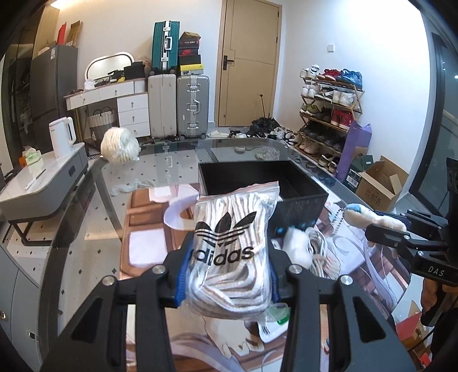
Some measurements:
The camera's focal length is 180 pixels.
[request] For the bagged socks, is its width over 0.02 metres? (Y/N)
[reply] Y
